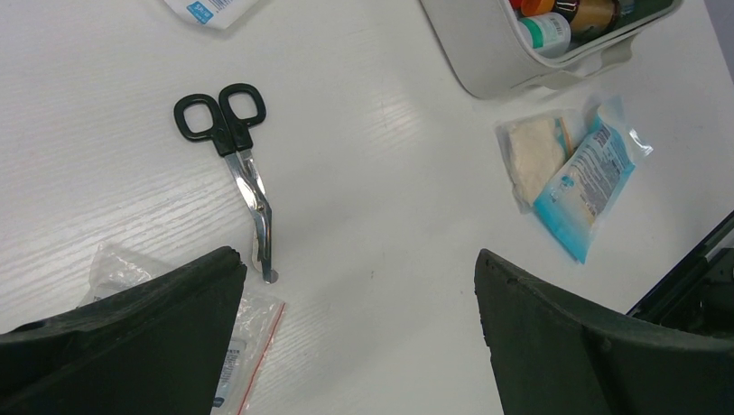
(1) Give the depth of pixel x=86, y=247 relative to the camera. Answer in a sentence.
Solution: Pixel x=86, y=247 sits 24.5 centimeters from the camera.
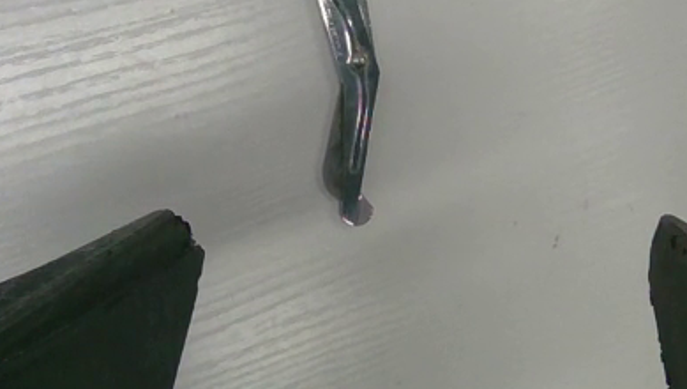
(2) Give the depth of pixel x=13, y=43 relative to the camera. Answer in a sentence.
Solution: Pixel x=13, y=43 sits 23.8 centimeters from the camera.
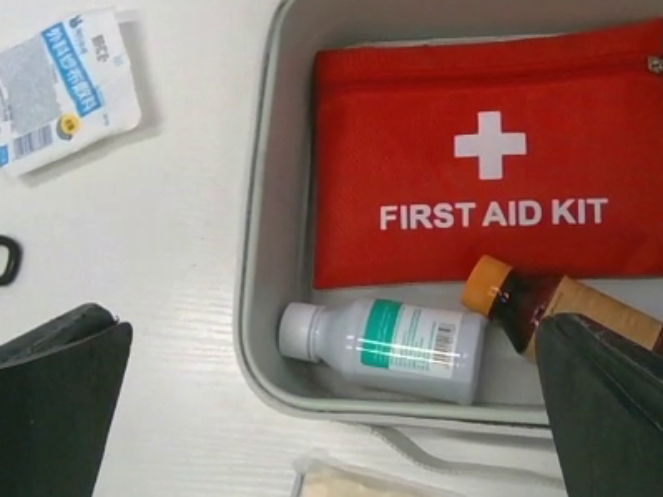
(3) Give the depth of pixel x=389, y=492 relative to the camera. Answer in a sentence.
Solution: Pixel x=389, y=492 sits 36.9 centimeters from the camera.
